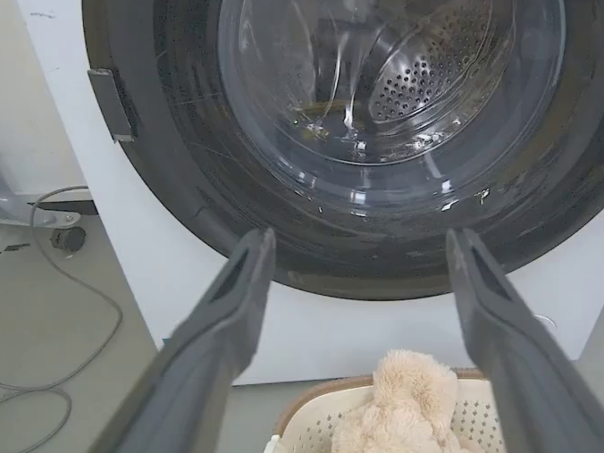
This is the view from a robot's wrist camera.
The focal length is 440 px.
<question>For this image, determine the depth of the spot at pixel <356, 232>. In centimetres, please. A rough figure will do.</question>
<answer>Looks like 45 centimetres.</answer>
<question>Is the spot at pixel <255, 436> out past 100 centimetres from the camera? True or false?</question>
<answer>False.</answer>
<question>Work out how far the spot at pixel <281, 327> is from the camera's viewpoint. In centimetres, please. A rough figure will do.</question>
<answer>58 centimetres from the camera.</answer>
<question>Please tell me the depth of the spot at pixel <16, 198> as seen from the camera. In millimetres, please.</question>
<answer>Somewhere near 1072 millimetres.</answer>
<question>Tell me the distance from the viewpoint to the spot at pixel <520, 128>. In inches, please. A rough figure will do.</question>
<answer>I'd estimate 16 inches.</answer>
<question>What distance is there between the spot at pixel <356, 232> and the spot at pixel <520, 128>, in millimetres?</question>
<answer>Around 198 millimetres.</answer>
